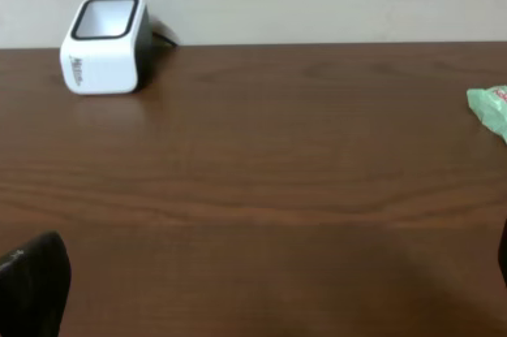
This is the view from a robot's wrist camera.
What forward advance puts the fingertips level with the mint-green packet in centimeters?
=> about 29.7 cm
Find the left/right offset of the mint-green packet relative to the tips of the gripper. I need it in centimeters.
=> 21.4 cm to the right
